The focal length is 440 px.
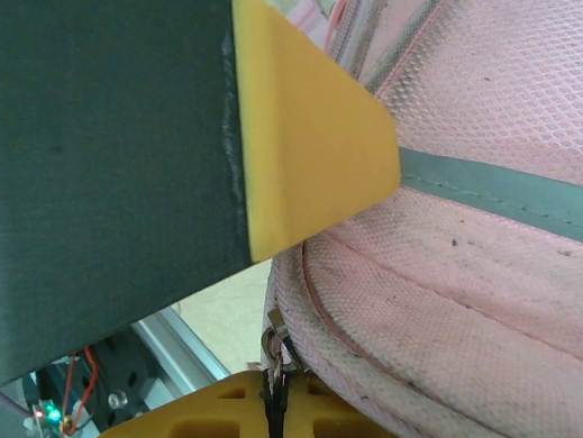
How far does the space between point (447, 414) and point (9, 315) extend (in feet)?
0.189

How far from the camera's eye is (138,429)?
0.065 metres

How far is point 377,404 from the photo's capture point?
0.066 meters

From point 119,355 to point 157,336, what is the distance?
0.035 m

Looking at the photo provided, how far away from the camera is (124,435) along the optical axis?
63 millimetres

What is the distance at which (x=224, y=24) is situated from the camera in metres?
0.056

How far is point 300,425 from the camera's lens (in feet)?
0.220

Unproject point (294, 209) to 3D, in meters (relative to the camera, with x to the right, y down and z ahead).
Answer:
(0.000, -0.001, 0.055)

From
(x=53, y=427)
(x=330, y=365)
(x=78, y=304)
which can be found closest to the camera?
(x=78, y=304)

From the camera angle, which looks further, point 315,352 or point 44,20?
point 315,352

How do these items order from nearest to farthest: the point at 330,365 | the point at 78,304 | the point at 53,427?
the point at 78,304 < the point at 330,365 < the point at 53,427

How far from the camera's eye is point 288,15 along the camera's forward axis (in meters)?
0.272

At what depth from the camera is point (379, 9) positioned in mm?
127

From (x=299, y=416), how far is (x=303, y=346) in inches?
0.49

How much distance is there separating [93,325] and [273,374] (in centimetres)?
4.1

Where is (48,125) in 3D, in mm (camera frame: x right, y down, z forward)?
(-28, -11, 50)

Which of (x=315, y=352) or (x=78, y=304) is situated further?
(x=315, y=352)

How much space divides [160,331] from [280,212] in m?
0.266

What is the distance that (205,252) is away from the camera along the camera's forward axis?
5.4 centimetres

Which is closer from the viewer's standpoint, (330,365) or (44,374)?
(330,365)

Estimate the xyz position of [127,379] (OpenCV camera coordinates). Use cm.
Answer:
(-11.2, 10.9, 29.4)

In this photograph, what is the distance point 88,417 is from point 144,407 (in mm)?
59

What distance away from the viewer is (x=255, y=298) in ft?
0.834
